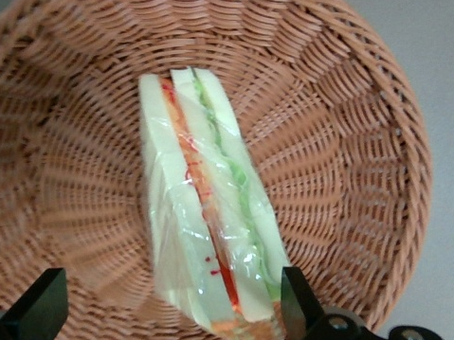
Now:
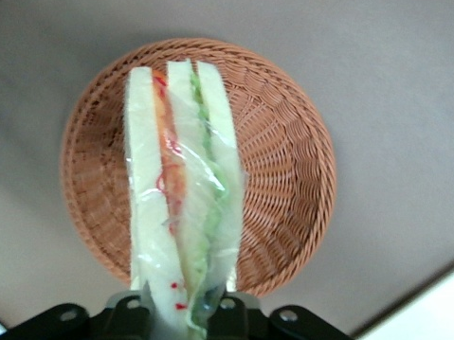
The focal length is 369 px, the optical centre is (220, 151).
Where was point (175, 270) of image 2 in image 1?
moved
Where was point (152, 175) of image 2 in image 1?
moved
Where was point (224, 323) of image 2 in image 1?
on the gripper
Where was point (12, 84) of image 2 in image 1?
out of view
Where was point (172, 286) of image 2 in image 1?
moved
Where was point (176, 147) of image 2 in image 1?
moved
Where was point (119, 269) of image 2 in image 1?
out of view
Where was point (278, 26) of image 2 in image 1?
out of view
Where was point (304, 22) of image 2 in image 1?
out of view
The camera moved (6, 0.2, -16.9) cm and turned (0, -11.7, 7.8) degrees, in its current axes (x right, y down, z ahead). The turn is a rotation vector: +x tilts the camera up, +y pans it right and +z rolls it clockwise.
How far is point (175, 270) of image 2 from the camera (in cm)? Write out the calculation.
Same point in image 1: it moved, so can't triangulate
Depth by eye: about 11.8 cm
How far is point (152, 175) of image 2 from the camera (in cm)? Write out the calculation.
Same point in image 1: it moved, so can't triangulate
Depth by eye: about 12.8 cm
